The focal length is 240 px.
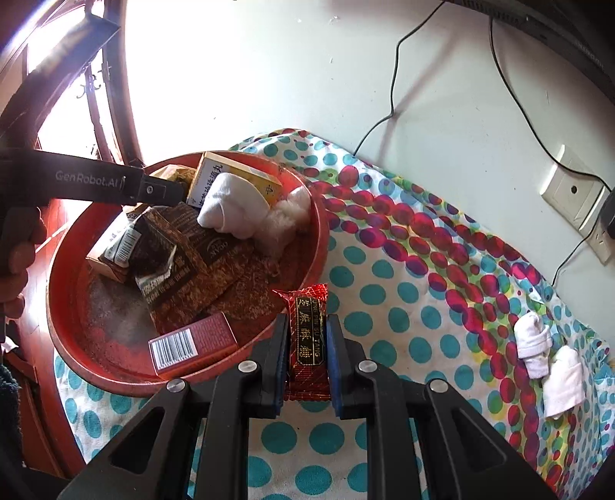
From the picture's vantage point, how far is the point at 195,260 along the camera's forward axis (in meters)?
0.179

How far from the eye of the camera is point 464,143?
0.238 meters

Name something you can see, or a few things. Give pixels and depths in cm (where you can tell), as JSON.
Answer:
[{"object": "small red box", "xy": [192, 344], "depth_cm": 13.8}, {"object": "red bowl", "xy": [321, 239], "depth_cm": 19.8}, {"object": "red candy bar", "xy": [308, 339], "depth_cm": 10.3}, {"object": "white wall socket", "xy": [573, 192]}, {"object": "spotted cloth", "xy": [404, 292], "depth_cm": 21.8}]

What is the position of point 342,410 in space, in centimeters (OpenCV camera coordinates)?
(1.1, 4.7, 6.4)

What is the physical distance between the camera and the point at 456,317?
0.202 metres

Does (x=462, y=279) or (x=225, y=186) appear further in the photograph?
(x=462, y=279)

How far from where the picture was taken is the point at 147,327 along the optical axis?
168 mm

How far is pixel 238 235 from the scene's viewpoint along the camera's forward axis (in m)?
0.206

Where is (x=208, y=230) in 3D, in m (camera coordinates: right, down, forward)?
(-0.086, -0.027, 0.195)

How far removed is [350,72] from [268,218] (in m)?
0.283

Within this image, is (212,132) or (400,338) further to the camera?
(212,132)

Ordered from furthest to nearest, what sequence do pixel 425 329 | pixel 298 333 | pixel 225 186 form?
pixel 425 329 > pixel 225 186 > pixel 298 333

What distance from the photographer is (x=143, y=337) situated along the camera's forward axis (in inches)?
6.35

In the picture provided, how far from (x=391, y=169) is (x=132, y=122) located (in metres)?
1.816

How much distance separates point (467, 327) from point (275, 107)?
19.55 inches

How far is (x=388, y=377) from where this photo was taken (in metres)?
0.068

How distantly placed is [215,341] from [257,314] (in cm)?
5.3

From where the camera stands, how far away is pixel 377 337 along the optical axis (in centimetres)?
18.6
